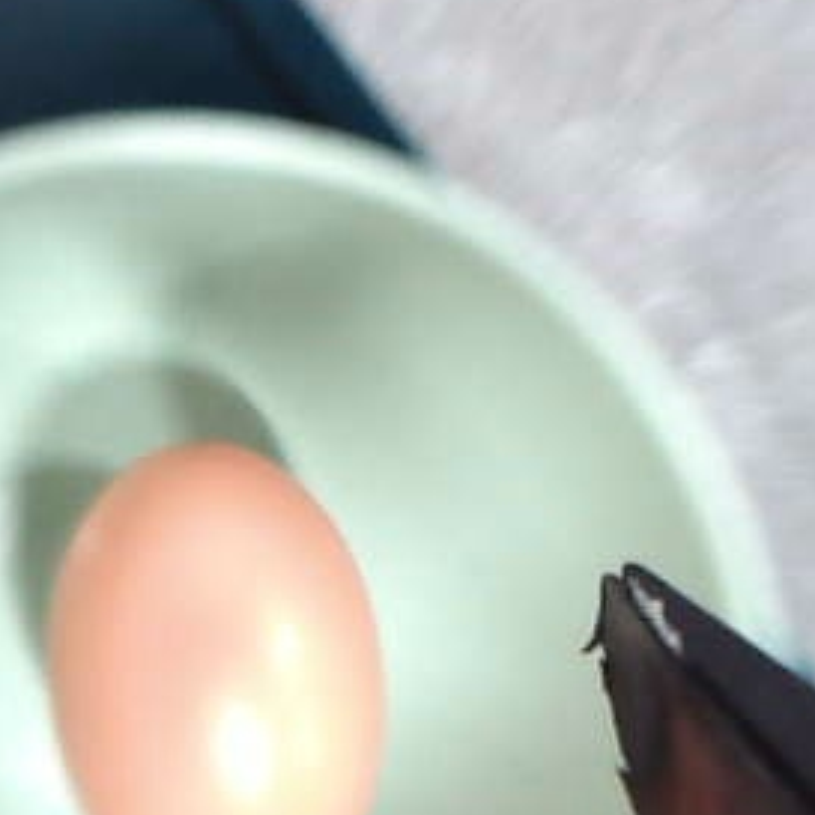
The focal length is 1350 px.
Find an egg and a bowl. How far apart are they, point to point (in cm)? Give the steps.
Egg: pixel (213, 625), depth ≈ 17.2 cm
Bowl: pixel (40, 305), depth ≈ 17.9 cm
Offset across the image ≈ 4.7 cm
Depth offset = 17.9 − 17.2 = 0.7 cm
Straight-line distance = √(offset across the image² + depth offset²) = √(4.7² + 0.7²) = 4.8 cm
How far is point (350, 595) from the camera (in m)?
0.181
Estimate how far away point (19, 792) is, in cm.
19.9
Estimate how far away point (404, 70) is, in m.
0.227
